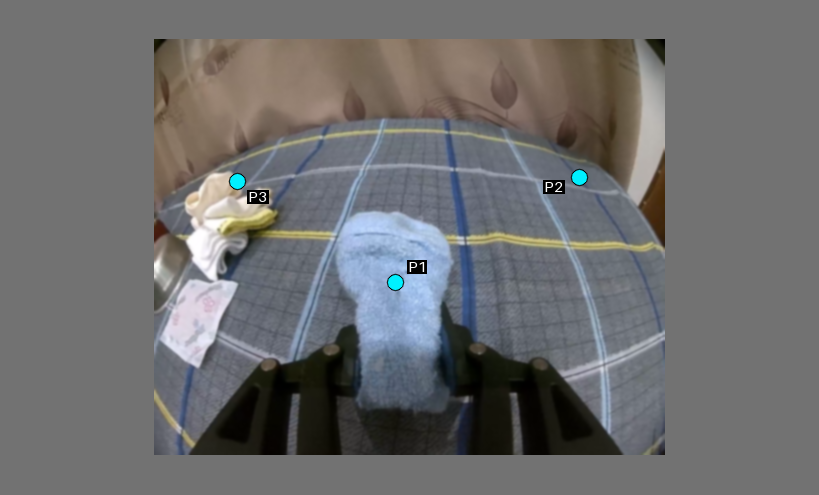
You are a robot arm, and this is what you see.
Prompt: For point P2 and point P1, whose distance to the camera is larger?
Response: The farther one is point P2.

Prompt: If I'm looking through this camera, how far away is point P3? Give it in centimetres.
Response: 17.7 centimeters or so.

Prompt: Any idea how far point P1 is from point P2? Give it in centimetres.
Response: approx 32.1 centimeters

